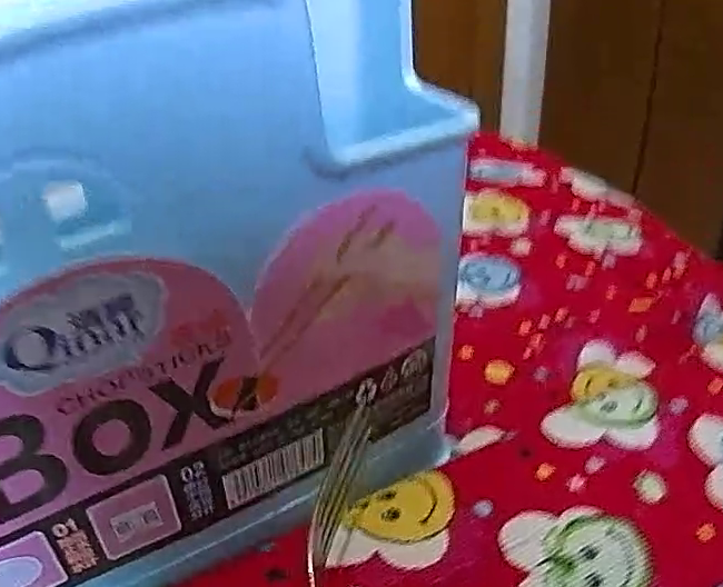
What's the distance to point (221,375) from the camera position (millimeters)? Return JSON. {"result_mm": 130}
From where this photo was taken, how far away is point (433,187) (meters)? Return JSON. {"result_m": 0.15}
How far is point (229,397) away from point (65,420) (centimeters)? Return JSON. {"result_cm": 3}
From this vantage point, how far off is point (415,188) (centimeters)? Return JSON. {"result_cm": 14}
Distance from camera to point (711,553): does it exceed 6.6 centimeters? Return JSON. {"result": true}
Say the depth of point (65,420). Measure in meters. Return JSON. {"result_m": 0.11}
